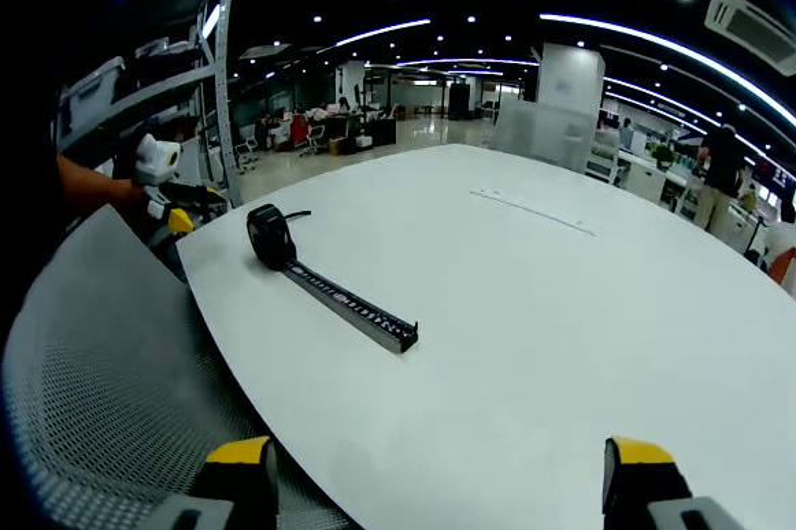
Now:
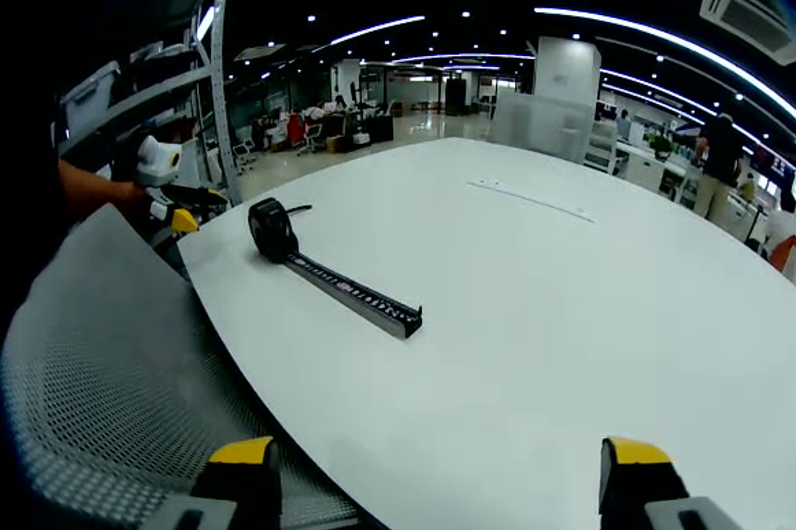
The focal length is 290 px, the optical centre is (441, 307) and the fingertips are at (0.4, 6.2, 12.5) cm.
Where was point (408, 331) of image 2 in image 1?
[404, 346]
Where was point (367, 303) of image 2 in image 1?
[364, 316]
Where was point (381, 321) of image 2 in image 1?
[377, 334]
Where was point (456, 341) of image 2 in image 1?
[452, 356]
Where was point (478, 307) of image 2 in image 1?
[475, 321]
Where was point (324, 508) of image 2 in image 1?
[317, 522]
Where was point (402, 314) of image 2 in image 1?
[398, 329]
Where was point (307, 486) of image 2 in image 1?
[302, 500]
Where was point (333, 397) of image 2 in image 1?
[328, 412]
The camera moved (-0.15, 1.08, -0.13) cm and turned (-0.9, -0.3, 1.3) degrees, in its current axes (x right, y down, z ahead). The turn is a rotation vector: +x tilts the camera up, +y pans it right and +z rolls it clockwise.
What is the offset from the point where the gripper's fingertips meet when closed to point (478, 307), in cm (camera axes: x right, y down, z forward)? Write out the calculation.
In image 1: (475, 321)
Lens distortion: small
Corrected for the turn = (475, 321) rotated by (0.9, 0.3, -1.3) degrees = (477, 316)
Parallax in y = 316 − 307 = 9 px, too small to triangulate
Depth by eye ≈ 31.0 cm
Right of the camera = (x − centre x) × depth ÷ focal length = (478 − 441) × 31.0 ÷ 290 = 4.0 cm
Down from the camera = (y − centre y) × depth ÷ focal length = (307 − 307) × 31.0 ÷ 290 = 0.0 cm
Offset = (right, down, depth) − fingertips = (4.0, 0.0, 31.0) − (0.4, 6.2, 12.5) = (3.6, -6.2, 18.5) cm
Would closing now pinch that exact spot? no
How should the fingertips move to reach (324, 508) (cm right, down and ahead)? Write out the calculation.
In image 1: (317, 522)
Lens distortion: too large to triangulate
Depth by eye ≈ 13.7 cm
Right of the camera ≈ -7.3 cm
Down from the camera ≈ 12.5 cm
Offset = (right, down, depth) − fingertips = (-7.3, 12.5, 13.7) − (0.4, 6.2, 12.5) = (-7.7, 6.3, 1.2) cm
Would closing now pinch that exact spot? no
